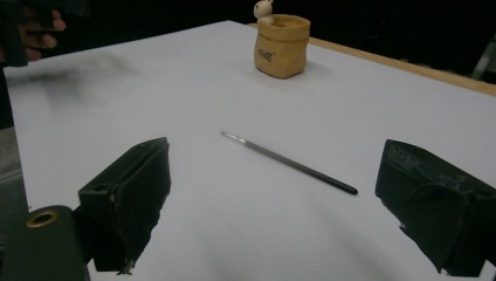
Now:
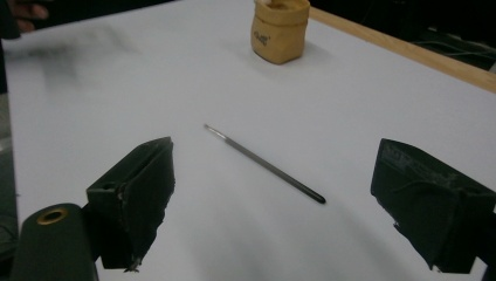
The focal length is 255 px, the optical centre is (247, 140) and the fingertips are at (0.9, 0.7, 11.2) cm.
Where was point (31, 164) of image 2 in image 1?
[40, 175]
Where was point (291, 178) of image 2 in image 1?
[317, 173]
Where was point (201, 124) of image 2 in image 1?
[218, 131]
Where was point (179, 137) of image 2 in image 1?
[192, 142]
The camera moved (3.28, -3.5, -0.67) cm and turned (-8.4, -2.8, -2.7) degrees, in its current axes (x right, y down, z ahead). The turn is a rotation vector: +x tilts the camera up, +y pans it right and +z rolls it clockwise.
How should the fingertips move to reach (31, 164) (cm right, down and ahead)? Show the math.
Same point in image 1: (40, 175)
Lens distortion: small
With the camera's turn undone = (40, 175) rotated by (8.4, 2.8, 2.7) degrees = (61, 128)
Disparity in y = 128 − 164 = -36 px
Pixels from centre = 128 − 140 = -12 px
Depth = (focal length × move down − pixels from centre × move ahead) ÷ disparity = (255 × (-3.5) − (-12) × (-0.67)) ÷ (-36) = (-892.5 − 8.04) ÷ (-36) = -900.54 ÷ (-36) = 25.0 cm
Right of the camera ≈ -21.5 cm
Down from the camera ≈ 2.4 cm
Offset = (right, down, depth) − fingertips = (-21.5, 2.4, 25.0) − (0.9, 0.7, 11.2) = (-22.4, 1.7, 13.8) cm
Is that point where the fingertips would close? no
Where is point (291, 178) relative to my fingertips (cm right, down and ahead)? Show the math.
Same point in image 1: (317, 173)
Lens distortion: small
With the camera's turn undone = (317, 173) rotated by (8.4, 2.8, 2.7) degrees = (329, 139)
Disparity in y = 139 − 178 = -39 px
Pixels from centre = 139 − 140 = -1 px
Depth = (focal length × move down − pixels from centre × move ahead) ÷ disparity = (255 × (-3.5) − (-1) × (-0.67)) ÷ (-39) = (-892.5 − 0.67) ÷ (-39) = -893.17 ÷ (-39) = 22.9 cm
Right of the camera = (x − centre x) × depth ÷ focal length = (291 − 247) × 22.9 ÷ 255 = 4.0 cm
Down from the camera = (y − centre y) × depth ÷ focal length = (178 − 140) × 22.9 ÷ 255 = 3.4 cm
Offset = (right, down, depth) − fingertips = (4.0, 3.4, 22.9) − (0.9, 0.7, 11.2) = (3.1, 2.7, 11.7) cm
Is that point where the fingertips would close? no
